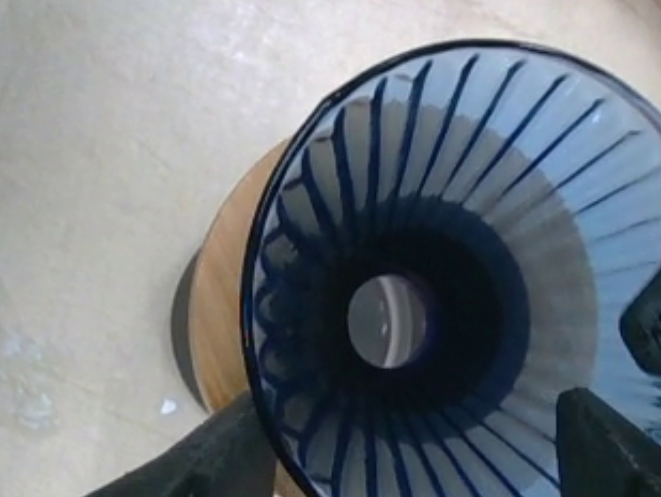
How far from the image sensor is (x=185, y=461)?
0.11m

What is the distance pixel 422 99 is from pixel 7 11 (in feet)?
0.70

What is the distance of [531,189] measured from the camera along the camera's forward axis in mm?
182

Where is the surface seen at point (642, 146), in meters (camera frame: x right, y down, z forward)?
(0.061, -0.020, 0.160)

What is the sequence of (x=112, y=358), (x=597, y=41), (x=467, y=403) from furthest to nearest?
1. (x=597, y=41)
2. (x=112, y=358)
3. (x=467, y=403)

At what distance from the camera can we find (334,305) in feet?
0.66

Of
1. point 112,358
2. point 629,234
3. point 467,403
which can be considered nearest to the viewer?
point 629,234

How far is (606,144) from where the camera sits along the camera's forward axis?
0.16 meters

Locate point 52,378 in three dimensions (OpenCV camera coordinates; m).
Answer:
(-0.100, 0.047, 0.312)

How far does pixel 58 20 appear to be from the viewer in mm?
327

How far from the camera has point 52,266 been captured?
31.6 centimetres

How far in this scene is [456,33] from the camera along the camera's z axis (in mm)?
364

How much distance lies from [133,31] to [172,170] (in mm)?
54

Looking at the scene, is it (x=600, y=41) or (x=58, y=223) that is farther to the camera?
(x=600, y=41)

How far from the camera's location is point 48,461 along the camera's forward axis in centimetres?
30.8

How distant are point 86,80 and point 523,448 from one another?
0.23 metres

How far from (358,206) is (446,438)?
55 mm

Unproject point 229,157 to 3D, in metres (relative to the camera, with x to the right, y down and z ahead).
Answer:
(-0.038, -0.035, 0.336)

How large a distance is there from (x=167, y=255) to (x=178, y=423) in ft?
0.21

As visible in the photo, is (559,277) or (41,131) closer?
(559,277)

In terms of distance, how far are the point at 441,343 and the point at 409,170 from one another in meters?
0.05

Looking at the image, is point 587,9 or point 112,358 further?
point 587,9

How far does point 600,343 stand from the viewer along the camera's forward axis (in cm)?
17.6
